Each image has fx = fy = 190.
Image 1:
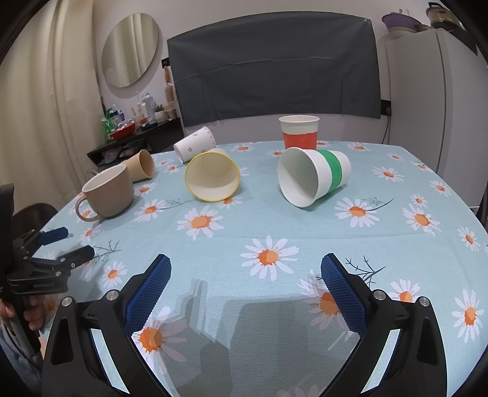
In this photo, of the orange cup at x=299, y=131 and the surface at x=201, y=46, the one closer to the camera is the orange cup at x=299, y=131.
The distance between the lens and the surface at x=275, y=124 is 94 centimetres.
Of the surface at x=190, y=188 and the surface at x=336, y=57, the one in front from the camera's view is the surface at x=190, y=188.
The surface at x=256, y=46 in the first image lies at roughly 71 centimetres from the camera.
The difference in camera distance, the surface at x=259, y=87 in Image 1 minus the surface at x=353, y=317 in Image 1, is 78 centimetres.
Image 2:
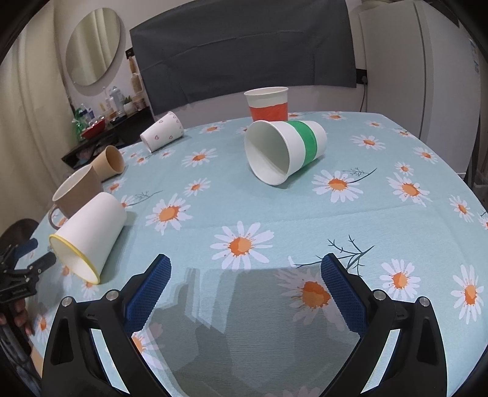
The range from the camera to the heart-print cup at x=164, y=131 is 38 centimetres.
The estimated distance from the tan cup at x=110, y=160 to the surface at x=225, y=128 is 28 centimetres.
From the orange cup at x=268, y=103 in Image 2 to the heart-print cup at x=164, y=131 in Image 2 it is 25 centimetres.
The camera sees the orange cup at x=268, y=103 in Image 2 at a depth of 25 centimetres.
